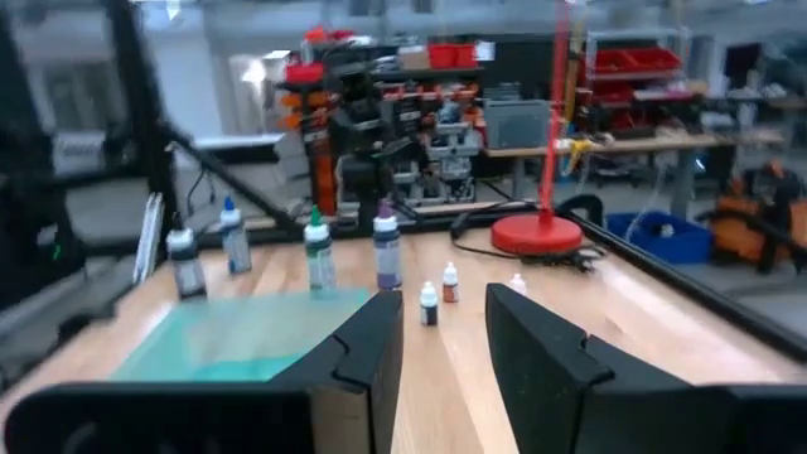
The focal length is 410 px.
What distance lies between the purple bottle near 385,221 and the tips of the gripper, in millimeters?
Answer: 411
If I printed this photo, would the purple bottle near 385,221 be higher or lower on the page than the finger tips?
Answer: higher
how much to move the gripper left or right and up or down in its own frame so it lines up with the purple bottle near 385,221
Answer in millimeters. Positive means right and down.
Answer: (-38, 117)
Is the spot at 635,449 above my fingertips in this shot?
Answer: no
